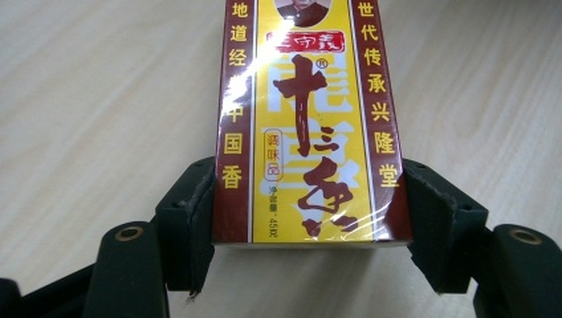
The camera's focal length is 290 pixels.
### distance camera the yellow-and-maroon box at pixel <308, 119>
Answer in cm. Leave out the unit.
8.3

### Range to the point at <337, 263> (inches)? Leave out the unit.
4.4

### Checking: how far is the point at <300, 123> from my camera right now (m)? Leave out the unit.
0.083

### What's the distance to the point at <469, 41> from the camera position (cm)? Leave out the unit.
14.8

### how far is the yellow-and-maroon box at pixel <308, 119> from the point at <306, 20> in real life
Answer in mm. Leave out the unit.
37

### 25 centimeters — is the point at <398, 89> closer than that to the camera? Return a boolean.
true

